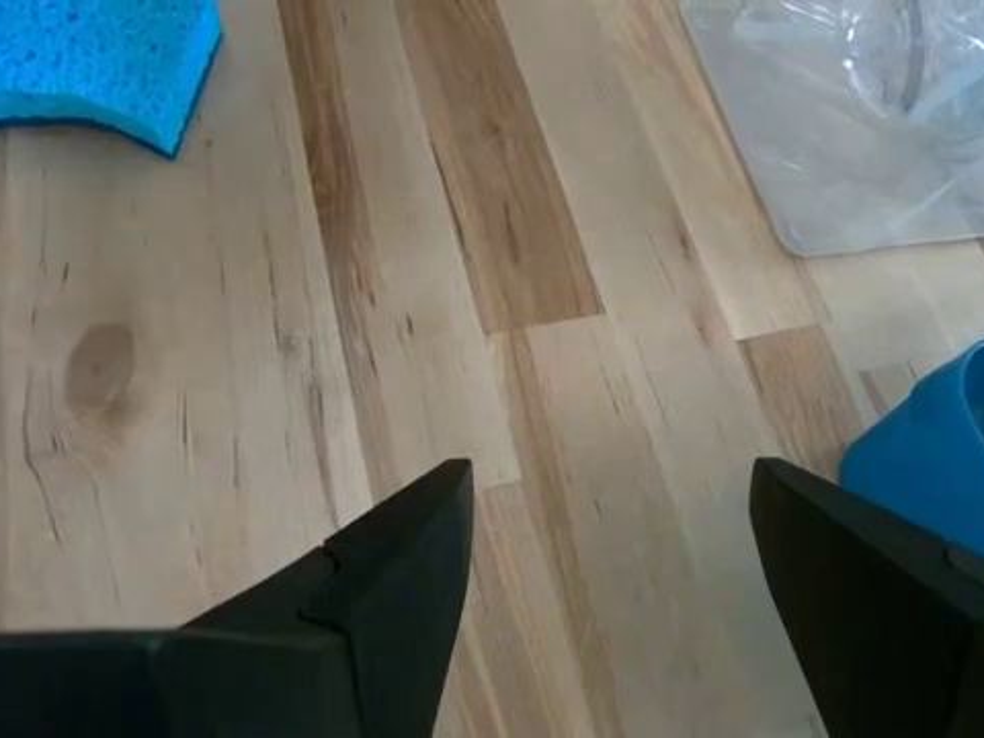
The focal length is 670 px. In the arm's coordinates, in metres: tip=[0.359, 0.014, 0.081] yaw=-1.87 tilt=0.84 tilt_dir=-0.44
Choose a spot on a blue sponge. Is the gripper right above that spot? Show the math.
Blue sponge: pixel (99, 62)
Where the gripper would land: (546, 576)
Gap right in the picture ≈ -0.149 m
Gap up in the picture ≈ 0.148 m
Picture right, in the arm's axes = (cos(yaw), sin(yaw)) = (cos(-1.87), sin(-1.87)) = (-0.295, -0.956)
Picture up, in the arm's axes = (-sin(yaw), cos(yaw)) = (0.956, -0.295)
Move = gap right · picture right + gap up · picture up = -0.149 · (-0.295, -0.956) + 0.148 · (0.956, -0.295) = (0.185, 0.099) m
New position = tip + move = (0.359, 0.014) + (0.185, 0.099) = (0.544, 0.113) m
Distance to move = √(0.185² + 0.099²) = 0.210 m
Lined up (within 0.02 m)? 0.210 ≥ 0.02, so no
